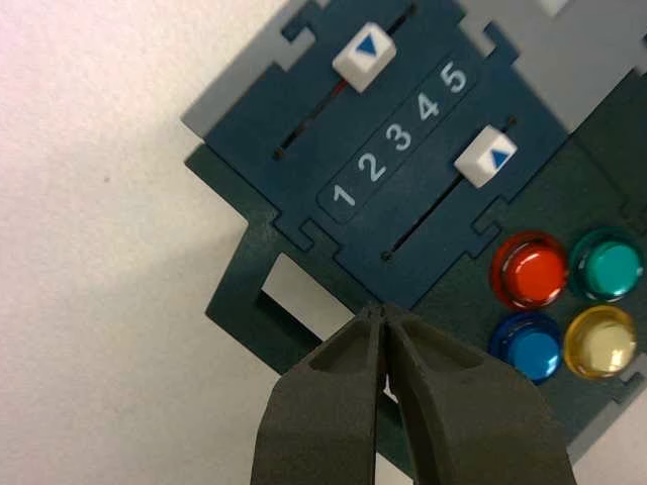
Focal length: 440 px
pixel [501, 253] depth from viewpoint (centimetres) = 17.2
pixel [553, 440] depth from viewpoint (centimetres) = 6.8
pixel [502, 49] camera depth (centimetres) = 16.1
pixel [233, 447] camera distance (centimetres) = 17.8
